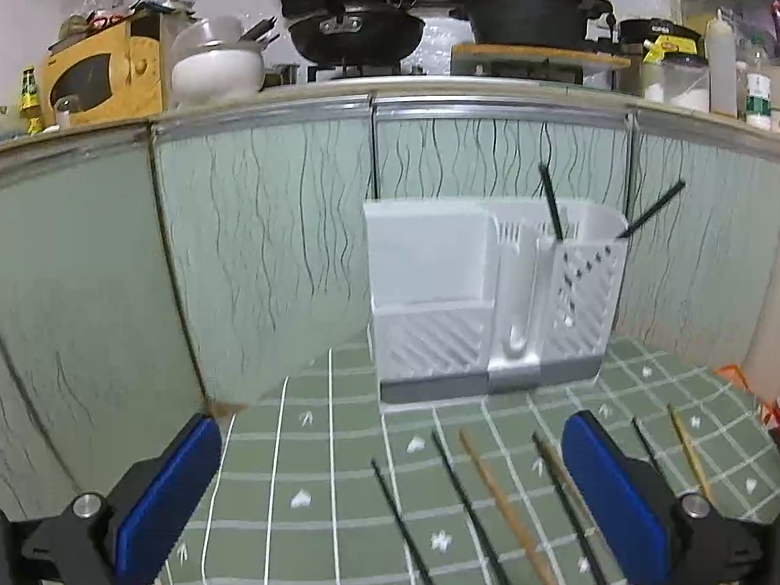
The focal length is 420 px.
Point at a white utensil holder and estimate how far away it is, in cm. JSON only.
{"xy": [481, 303], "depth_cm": 35.0}
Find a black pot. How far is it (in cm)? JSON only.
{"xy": [376, 36], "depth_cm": 76.3}
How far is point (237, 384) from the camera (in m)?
0.93
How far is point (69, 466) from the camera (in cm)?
49.0
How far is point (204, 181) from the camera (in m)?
0.72
